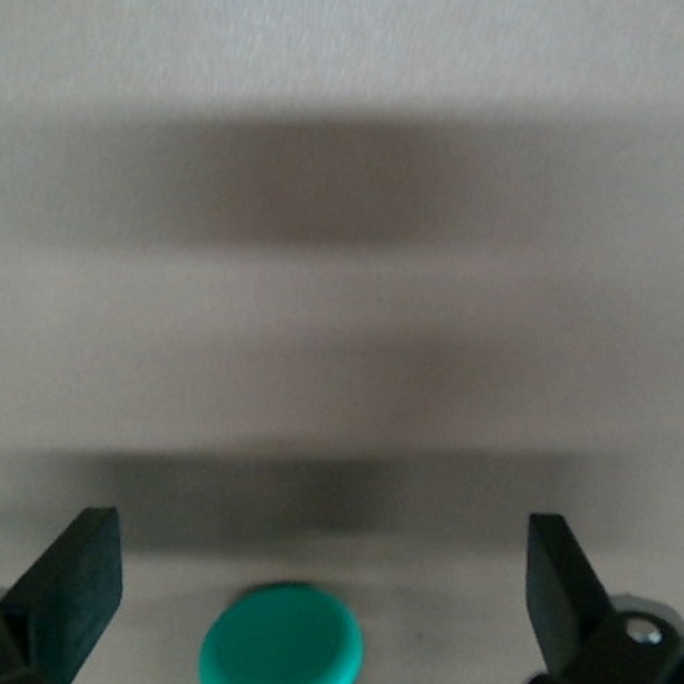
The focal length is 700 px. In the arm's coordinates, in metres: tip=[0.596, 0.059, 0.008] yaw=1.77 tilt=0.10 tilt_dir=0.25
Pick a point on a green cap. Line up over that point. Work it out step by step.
Green cap: pixel (277, 652)
Going straight down, the gripper lands at: (332, 501)
Error right in the picture ≈ -0.014 m
Error up in the picture ≈ -0.027 m
Picture right, in the arm's axes = (cos(yaw), sin(yaw)) = (cos(1.77), sin(1.77)) = (-0.198, 0.980)
Picture up, in the arm's axes = (-sin(yaw), cos(yaw)) = (-0.980, -0.198)
Move = error right × picture right + error up × picture up = -0.014 × (-0.198, 0.980) + (-0.027) × (-0.980, -0.198) = (0.029, -0.008) m
Target = tip + move = (0.596, 0.059) + (0.029, -0.008) = (0.625, 0.051) m
Length of the move = √(0.029² + (-0.008)²) = 0.030 m
Lined up before moving (within 0.02 m)? 0.030 ≥ 0.02, so no
